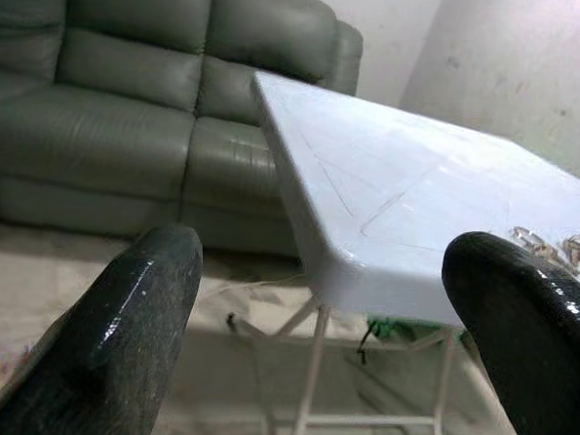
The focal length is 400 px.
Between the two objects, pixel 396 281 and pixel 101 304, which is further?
pixel 396 281

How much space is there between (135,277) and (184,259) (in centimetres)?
1.7

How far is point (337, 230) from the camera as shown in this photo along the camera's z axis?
0.31 metres

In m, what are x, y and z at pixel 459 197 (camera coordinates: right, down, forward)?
(0.211, -0.025, 0.486)

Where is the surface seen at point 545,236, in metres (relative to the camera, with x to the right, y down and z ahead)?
(0.293, 0.022, 0.446)

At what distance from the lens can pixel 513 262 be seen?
0.08 metres

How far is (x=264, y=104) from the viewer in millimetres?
654

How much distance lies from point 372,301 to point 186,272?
219mm

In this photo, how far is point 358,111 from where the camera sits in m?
0.79

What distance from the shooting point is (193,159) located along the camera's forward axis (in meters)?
1.14

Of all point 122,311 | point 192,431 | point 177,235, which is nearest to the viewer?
point 122,311

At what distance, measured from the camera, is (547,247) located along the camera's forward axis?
41.4cm

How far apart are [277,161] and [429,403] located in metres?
0.91

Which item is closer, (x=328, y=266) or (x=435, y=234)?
(x=328, y=266)

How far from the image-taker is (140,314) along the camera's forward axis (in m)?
0.07

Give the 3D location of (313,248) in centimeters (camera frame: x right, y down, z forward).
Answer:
(1.9, 2.4, 31.5)

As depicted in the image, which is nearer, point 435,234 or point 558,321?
point 558,321

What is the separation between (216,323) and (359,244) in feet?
3.05

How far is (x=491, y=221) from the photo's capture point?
0.44 metres

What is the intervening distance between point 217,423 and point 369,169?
0.70 meters

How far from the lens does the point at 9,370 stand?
0.86 m

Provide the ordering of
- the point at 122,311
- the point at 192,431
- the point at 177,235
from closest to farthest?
the point at 122,311 < the point at 177,235 < the point at 192,431
